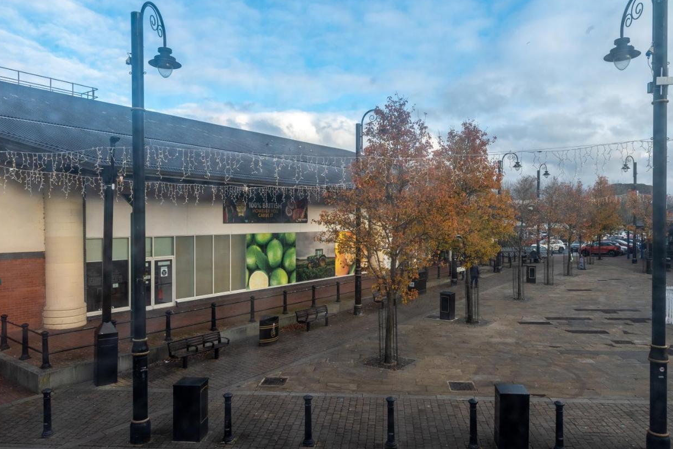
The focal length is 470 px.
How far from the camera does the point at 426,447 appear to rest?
7.06 meters

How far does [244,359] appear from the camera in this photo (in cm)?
1177

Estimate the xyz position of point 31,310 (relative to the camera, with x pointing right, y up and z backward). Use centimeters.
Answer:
(-868, -246, -1334)

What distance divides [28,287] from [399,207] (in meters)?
10.7

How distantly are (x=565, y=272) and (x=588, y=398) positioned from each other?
24624 mm

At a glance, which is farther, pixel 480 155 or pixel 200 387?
pixel 480 155

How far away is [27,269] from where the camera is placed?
13.3 m

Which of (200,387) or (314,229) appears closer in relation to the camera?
(200,387)

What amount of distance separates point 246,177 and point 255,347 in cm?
697

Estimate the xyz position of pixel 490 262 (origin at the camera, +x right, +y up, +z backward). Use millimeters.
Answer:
(11862, -2966, -36098)

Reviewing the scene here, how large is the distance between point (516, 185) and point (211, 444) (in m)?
49.8

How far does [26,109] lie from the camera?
15775 mm

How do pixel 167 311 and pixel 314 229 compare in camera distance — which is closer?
pixel 167 311

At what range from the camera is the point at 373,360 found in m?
11.5

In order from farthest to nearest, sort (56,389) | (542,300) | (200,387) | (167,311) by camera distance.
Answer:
(542,300), (167,311), (56,389), (200,387)

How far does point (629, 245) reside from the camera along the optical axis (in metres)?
46.4

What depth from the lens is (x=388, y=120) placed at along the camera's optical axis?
38.7ft

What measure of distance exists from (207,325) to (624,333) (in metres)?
12.8

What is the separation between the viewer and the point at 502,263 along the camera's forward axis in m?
36.4

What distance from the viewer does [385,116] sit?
11.8 m

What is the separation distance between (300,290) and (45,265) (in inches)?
333

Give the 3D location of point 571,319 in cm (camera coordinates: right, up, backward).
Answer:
(830, -336, -1652)

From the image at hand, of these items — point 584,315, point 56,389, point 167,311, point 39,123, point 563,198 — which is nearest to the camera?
point 56,389
